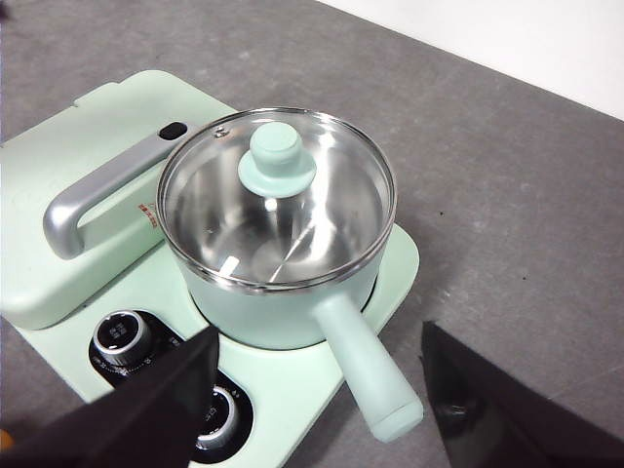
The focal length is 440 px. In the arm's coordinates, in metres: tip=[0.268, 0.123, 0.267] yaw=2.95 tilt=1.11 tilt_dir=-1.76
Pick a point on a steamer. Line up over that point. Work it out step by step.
Steamer: at (283, 316)
Spot straight below the gripper: below the picture
Error right in the picture ≈ -0.022 m
Error up in the picture ≈ 0.083 m
Picture right, in the arm's axes = (cos(yaw), sin(yaw)) = (cos(2.95), sin(2.95)) = (-0.982, 0.190)
Picture up, in the arm's axes = (-sin(yaw), cos(yaw)) = (-0.190, -0.982)
Move = error right · picture right + error up · picture up = -0.022 · (-0.982, 0.190) + 0.083 · (-0.190, -0.982) = (0.006, -0.086) m
New position = tip + move = (0.268, 0.123) + (0.006, -0.086) = (0.274, 0.037) m
Length of the move = √(0.006² + (-0.086)²) = 0.086 m
Lined up before moving (within 0.02 m)? 0.086 ≥ 0.02, so no
